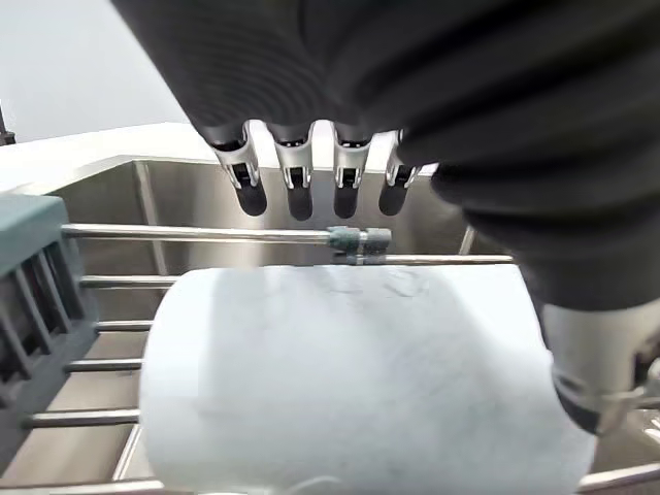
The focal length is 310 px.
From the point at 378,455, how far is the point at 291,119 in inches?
3.78

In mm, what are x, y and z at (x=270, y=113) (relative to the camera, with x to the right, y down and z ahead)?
(-17, -35, 78)

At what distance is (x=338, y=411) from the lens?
9.1 cm

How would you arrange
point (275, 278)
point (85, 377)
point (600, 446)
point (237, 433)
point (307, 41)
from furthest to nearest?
point (85, 377) → point (600, 446) → point (275, 278) → point (237, 433) → point (307, 41)

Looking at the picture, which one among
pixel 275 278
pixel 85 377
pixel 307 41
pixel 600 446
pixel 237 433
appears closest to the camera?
pixel 307 41

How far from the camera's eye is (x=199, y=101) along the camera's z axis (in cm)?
7.7

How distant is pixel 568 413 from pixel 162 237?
19.5 cm

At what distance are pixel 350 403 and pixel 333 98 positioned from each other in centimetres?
8.1

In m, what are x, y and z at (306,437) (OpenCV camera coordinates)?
(-0.009, 0.053, 0.091)

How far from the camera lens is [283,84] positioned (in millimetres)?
69

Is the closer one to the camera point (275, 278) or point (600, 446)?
point (275, 278)

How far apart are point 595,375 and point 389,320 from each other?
53 mm

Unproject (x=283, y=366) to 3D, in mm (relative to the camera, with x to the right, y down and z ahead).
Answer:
(-16, 34, 95)

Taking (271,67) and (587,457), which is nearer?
(271,67)

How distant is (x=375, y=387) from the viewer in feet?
0.302

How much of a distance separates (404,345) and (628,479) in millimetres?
101

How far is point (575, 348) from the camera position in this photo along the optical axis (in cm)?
7.0

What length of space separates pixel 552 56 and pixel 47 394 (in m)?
0.247

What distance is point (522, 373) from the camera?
0.094 metres

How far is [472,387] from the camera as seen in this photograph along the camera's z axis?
0.304 feet

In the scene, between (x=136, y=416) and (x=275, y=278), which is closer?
(x=275, y=278)

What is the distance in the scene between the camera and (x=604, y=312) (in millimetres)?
62

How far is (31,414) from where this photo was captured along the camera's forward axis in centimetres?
15.4
